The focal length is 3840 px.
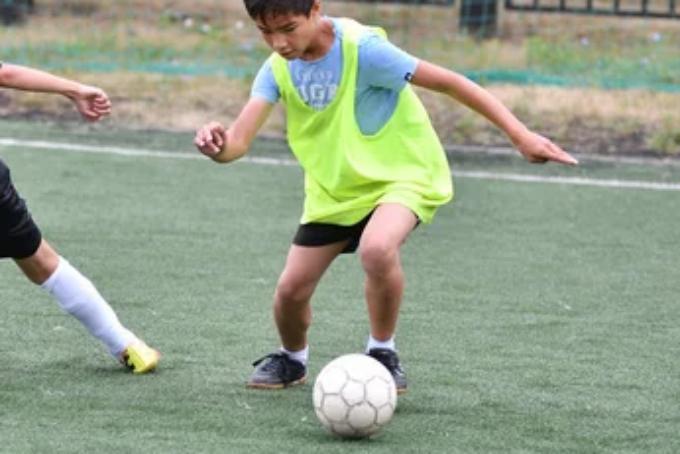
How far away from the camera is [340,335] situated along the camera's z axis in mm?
12130

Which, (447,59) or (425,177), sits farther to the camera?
(447,59)

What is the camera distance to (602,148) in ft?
64.9

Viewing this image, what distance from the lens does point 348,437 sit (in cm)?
953

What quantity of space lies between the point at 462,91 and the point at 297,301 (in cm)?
83

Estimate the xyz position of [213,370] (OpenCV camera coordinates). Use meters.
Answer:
(-0.36, 0.41, 10.97)

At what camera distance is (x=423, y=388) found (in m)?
10.7

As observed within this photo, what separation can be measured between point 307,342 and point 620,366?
98 centimetres

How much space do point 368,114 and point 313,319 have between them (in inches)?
84.3

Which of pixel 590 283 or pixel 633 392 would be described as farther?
pixel 590 283

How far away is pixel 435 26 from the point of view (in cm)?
2518

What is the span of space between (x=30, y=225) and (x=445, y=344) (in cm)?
176

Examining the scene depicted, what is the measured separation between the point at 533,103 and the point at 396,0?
4.10 m

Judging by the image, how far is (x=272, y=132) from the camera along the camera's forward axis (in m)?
20.5

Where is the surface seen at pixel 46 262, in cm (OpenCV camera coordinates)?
(-82, 10, 1073)

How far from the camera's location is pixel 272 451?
926 centimetres

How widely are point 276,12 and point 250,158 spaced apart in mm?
9089

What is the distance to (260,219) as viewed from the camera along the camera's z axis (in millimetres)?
15973

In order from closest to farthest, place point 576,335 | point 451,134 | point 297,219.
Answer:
point 576,335, point 297,219, point 451,134

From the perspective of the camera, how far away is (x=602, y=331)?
40.4ft

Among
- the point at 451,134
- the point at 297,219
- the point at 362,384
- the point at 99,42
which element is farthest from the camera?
the point at 99,42

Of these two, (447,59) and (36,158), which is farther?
(447,59)

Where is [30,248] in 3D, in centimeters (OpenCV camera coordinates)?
(-85, 6, 1058)
